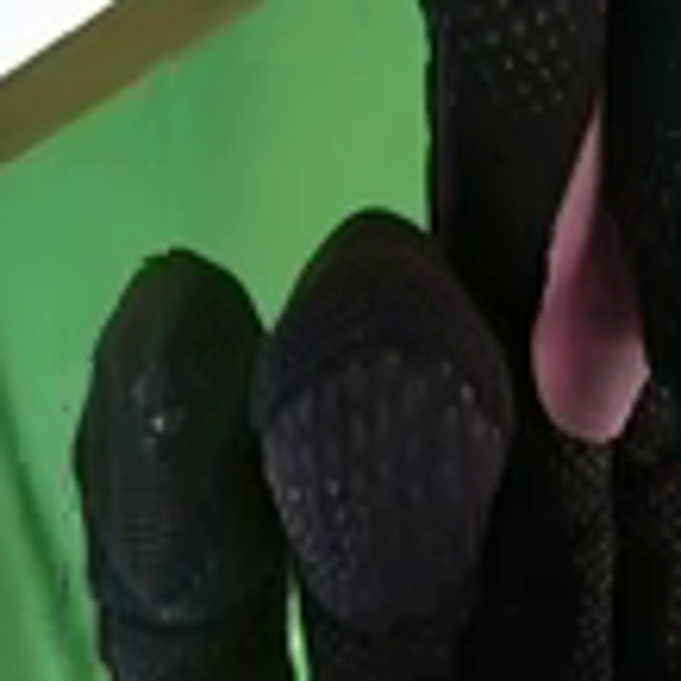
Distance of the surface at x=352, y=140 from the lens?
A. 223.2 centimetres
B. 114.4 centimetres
B. 114.4 centimetres
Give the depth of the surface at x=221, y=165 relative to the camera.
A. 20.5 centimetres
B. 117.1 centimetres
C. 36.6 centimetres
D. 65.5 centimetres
B. 117.1 centimetres
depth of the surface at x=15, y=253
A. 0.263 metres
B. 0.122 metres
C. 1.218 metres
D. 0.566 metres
C. 1.218 metres
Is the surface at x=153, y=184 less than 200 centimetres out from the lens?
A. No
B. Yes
B. Yes
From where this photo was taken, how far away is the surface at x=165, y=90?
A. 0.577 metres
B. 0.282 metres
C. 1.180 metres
C. 1.180 metres
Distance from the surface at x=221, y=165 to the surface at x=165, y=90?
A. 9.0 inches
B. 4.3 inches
B. 4.3 inches
